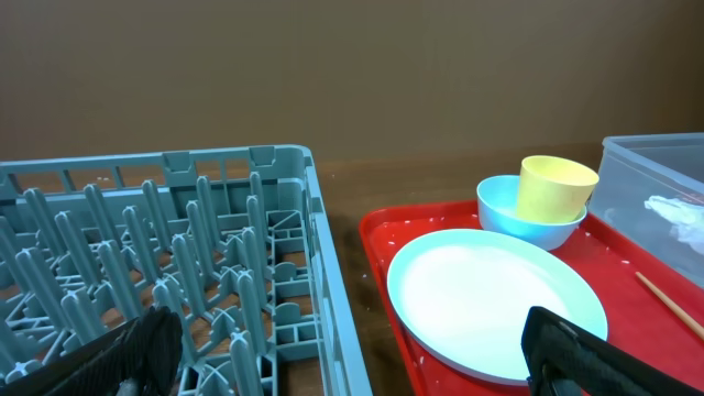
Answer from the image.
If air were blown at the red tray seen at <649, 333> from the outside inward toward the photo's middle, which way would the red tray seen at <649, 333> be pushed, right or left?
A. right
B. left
B
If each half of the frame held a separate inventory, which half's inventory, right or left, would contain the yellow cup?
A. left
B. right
B
